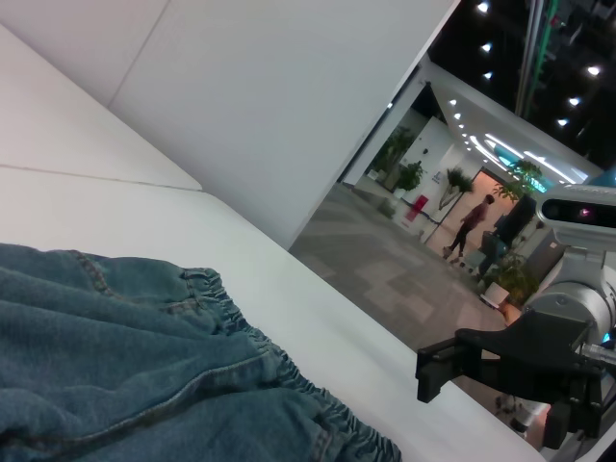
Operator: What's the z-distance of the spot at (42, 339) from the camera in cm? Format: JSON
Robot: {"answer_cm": 31.3}
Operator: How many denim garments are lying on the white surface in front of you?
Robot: There is one denim garment on the white surface.
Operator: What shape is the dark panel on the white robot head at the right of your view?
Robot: The dark panel is an elongated shape with rounded ends.
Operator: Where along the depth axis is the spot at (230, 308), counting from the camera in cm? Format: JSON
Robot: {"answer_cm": 47.7}
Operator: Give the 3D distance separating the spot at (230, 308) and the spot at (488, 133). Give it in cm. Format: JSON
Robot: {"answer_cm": 492.7}
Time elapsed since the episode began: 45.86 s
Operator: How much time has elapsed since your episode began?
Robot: 45.86 s have elapsed since the episode began.
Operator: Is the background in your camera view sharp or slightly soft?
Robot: Slightly soft and grainy
